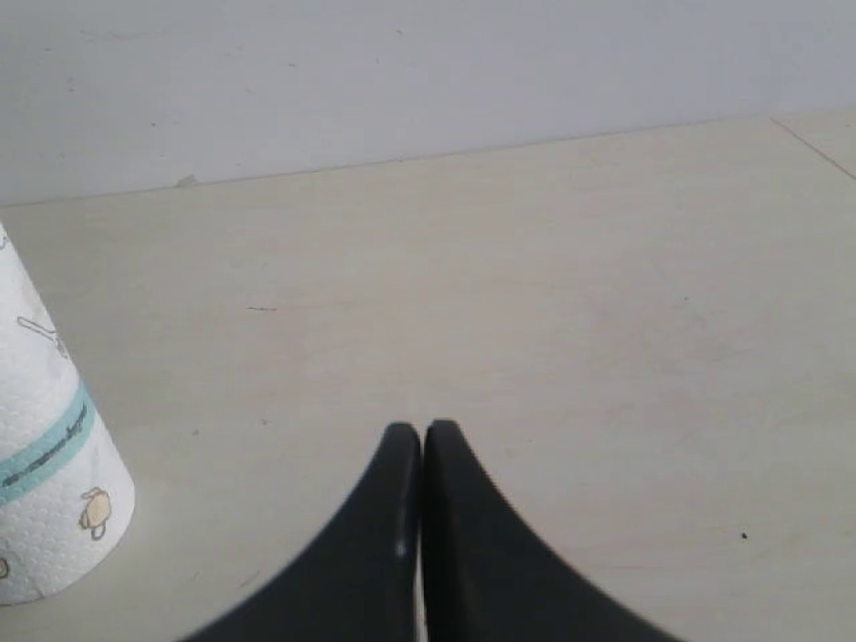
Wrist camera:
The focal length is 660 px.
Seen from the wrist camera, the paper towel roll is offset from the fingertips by 0.157 m to the left.
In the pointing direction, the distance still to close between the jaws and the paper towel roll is 0.147 m.
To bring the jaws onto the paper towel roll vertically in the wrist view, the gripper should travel 0.112 m down.
